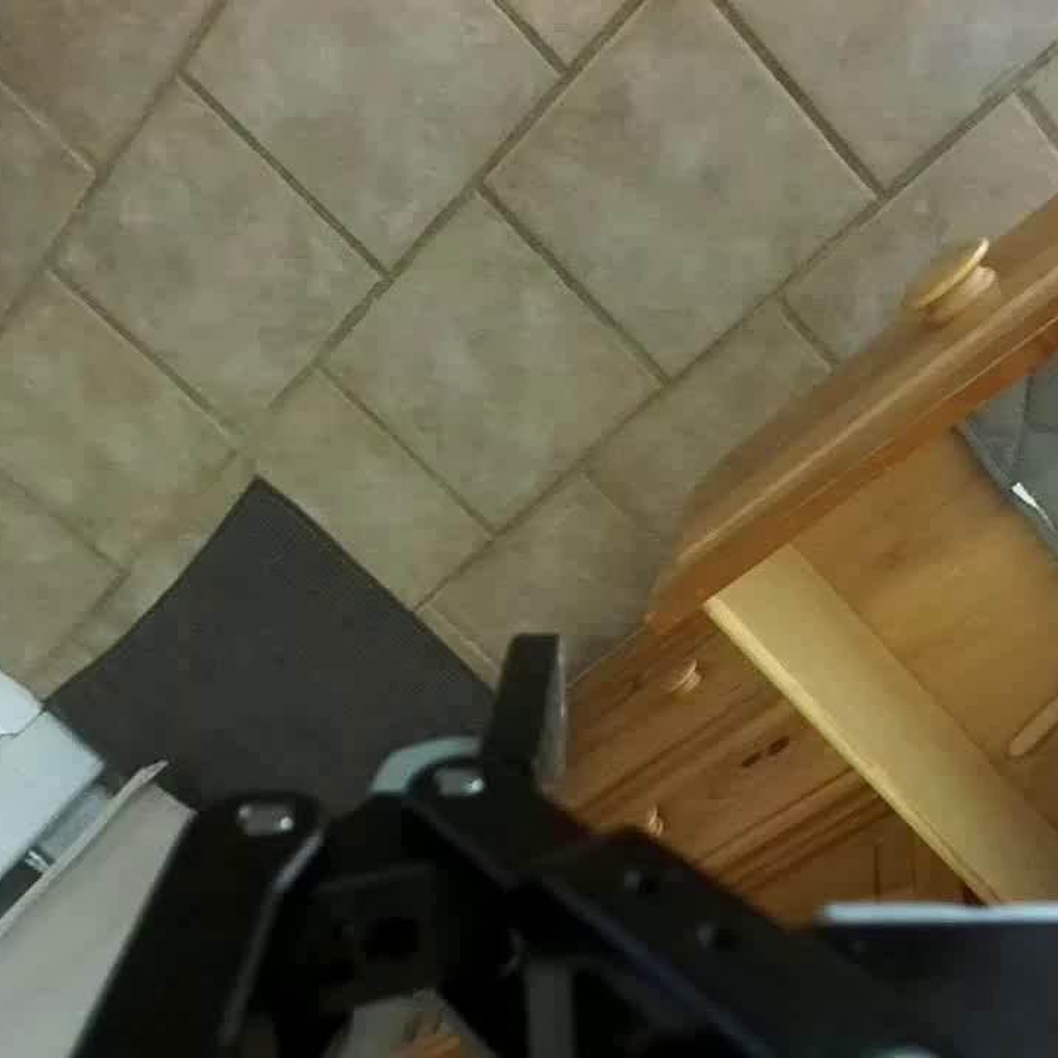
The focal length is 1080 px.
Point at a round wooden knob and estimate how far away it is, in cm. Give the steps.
Position in the image: (951, 284)
Opposite edges: (912, 313), (982, 262)
Size in the image = √((982 - 912)² + (313 - 262)²) = 87 px
True size ≈ 3.5 cm
Depth = focal length × true size / size in the image = 1080 × 3.5 / 87 = 43.4 cm
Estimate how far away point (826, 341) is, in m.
1.162
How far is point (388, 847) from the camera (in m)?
0.113
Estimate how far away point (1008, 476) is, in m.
0.549
